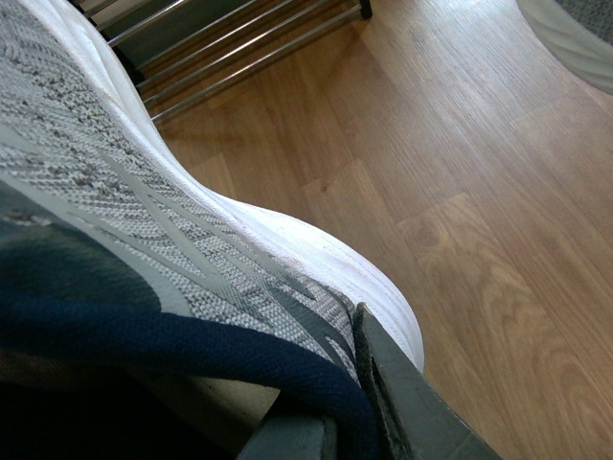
Prompt: depth of the spot at (305, 117)
Response: It's 0.686 m away.

Prompt: Could you estimate how far the spot at (505, 354) is from the camera?
Response: Somewhere near 0.469 m.

Prompt: Which of the spot at (306, 54) and the spot at (510, 95) is at the greater distance from the camera?
Response: The spot at (306, 54).

Prompt: Quick one: depth of the spot at (257, 186)?
Response: Estimated at 0.661 m.

Prompt: Estimate the true distance between the spot at (546, 434) and the spot at (306, 54).
Response: 0.722 m

Prompt: In this picture, how far from the camera is the spot at (125, 356)?
Response: Roughly 0.056 m from the viewpoint.

